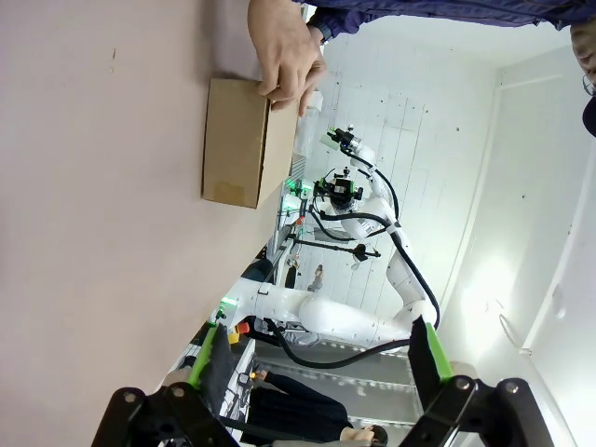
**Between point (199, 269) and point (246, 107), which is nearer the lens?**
point (246, 107)

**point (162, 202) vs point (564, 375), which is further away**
point (564, 375)

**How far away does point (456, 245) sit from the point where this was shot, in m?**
3.457

